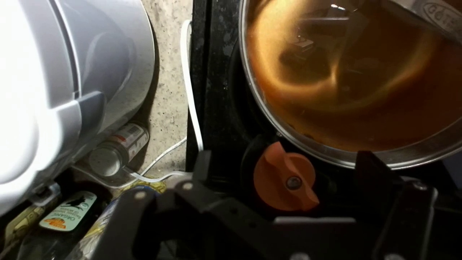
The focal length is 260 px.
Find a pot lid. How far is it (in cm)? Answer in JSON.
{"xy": [342, 119], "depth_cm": 33.5}
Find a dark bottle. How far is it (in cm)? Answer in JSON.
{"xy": [40, 242], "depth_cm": 36.8}
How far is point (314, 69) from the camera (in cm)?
33.2
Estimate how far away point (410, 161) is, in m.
0.236
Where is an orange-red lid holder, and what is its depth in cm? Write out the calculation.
Position in the image: (277, 180)
Endpoints: (256, 163), (318, 199)
Span in pixels = √((318 - 256)² + (199 - 163)²) = 72 px
Real span ≈ 6.0 cm
Depth = focal length · real span / span in pixels = 260 · 6.0 / 72 = 21.7 cm
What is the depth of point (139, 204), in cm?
10.1
